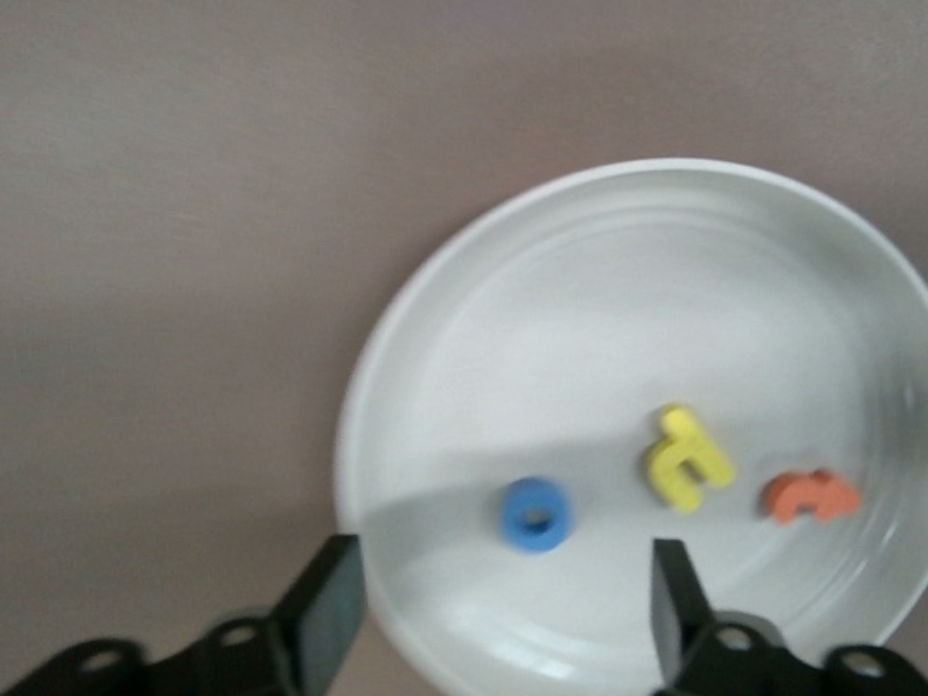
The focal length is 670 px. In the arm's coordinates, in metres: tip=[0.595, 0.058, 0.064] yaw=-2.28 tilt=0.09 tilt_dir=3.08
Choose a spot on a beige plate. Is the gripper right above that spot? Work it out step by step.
Beige plate: pixel (514, 306)
Where the gripper would land: (510, 469)
Offset right in the image ≈ 0.003 m
Offset up in the image ≈ 0.055 m
Image right, in the arm's axes = (cos(yaw), sin(yaw)) = (cos(-2.28), sin(-2.28)) = (-0.651, -0.759)
Image up, in the arm's axes = (-sin(yaw), cos(yaw)) = (0.759, -0.651)
Move = offset right × image right + offset up × image up = 0.003 × (-0.651, -0.759) + 0.055 × (0.759, -0.651) = (0.040, -0.038) m
New position = tip + move = (0.595, 0.058) + (0.040, -0.038) = (0.635, 0.020) m
Length of the move = √(0.040² + (-0.038)²) = 0.055 m
Lined up (within 0.02 m)? 0.055 ≥ 0.02, so no
